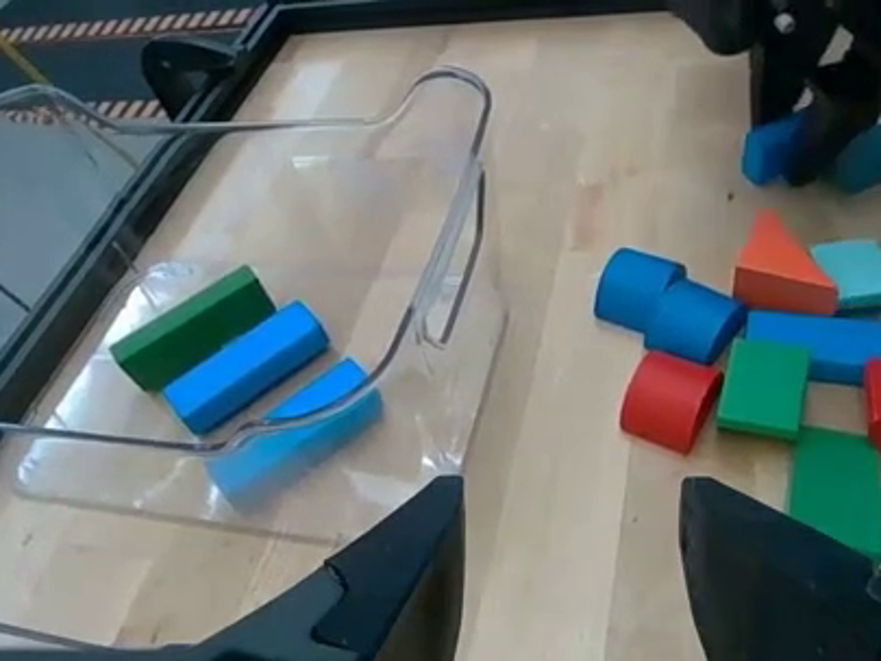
[INFO] finger-to-short blue block located at <257, 359> gap: 24 centimeters.
[INFO] the long green block located at <214, 316> lateral position vs fingertips: Left by 15 centimeters.
